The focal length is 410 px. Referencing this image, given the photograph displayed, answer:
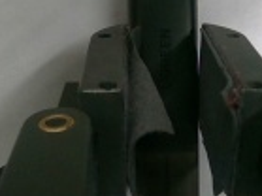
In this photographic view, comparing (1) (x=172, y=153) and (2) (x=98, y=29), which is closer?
(1) (x=172, y=153)

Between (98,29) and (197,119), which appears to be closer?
(197,119)

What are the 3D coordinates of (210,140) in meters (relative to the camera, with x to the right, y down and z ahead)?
(0.018, 0.010, 0.094)

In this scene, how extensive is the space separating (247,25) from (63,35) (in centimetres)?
5.4

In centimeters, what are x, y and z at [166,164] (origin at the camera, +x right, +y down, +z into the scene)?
(0.8, 1.5, 9.5)

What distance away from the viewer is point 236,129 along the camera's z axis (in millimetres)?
81

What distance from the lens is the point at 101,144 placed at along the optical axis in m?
0.083

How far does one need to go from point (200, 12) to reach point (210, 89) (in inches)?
1.38

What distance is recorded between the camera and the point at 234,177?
85 millimetres

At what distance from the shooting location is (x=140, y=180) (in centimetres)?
9.6

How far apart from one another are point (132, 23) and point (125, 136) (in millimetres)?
29

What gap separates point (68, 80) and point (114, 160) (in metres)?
0.038

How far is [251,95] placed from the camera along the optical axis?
78 millimetres

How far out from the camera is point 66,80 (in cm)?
11.5

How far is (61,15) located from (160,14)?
0.035 meters

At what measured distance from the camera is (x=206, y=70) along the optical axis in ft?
0.315

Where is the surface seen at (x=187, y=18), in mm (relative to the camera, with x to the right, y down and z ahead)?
(13, -19, 96)

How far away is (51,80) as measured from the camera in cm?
11.5

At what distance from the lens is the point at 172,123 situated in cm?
9.6

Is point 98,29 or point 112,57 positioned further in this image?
point 98,29
